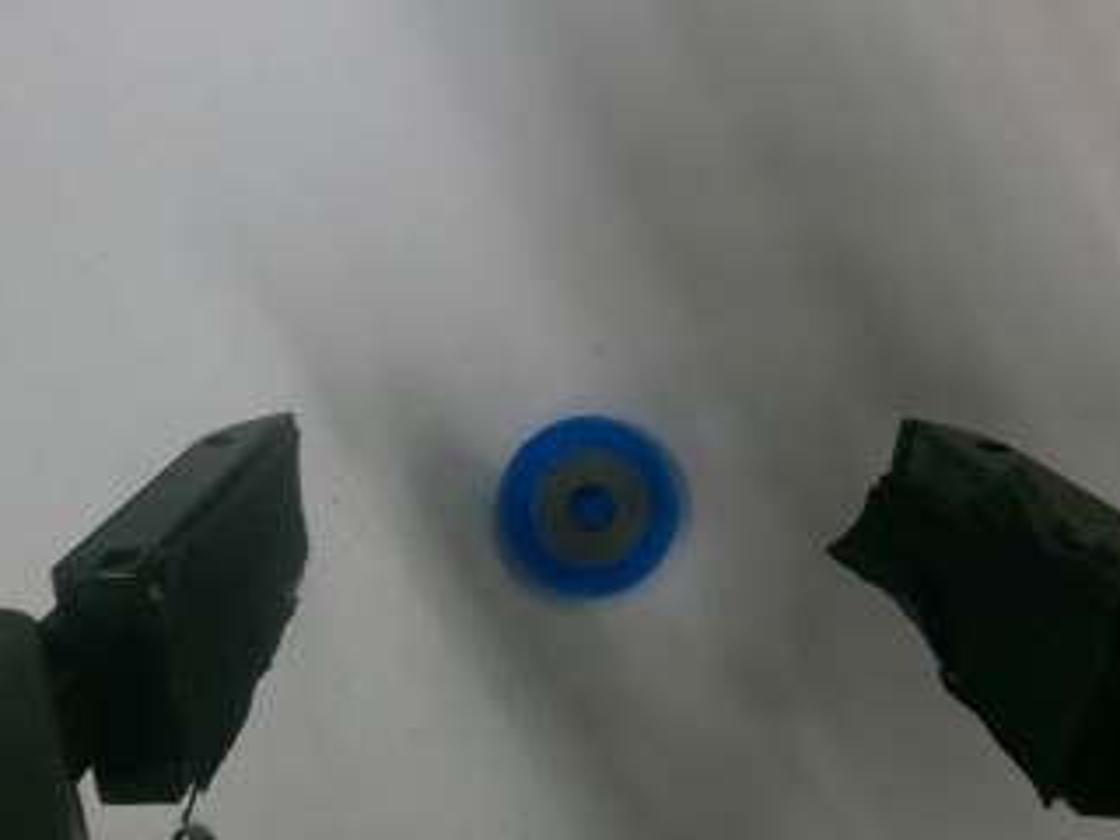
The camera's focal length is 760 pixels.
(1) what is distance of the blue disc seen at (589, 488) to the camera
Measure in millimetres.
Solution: The camera is separated from the blue disc seen at (589, 488) by 124 millimetres.
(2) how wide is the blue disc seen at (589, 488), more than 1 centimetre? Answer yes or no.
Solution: Yes
